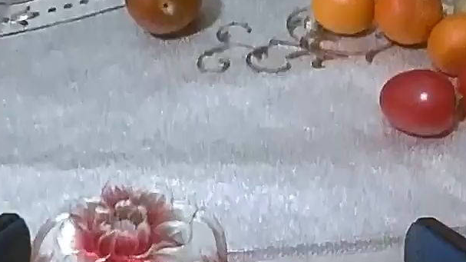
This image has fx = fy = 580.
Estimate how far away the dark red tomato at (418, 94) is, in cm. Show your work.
True size ~ 2.9 cm
Opposite edges: (418, 69), (418, 135)
Apparent size = 135 - 69 = 66 px
Distance from the camera = focal length * true size / apparent size = 580 * 2.9 / 66 = 25.5 cm
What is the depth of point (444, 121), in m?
0.24
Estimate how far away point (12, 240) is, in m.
0.13
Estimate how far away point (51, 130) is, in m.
0.28
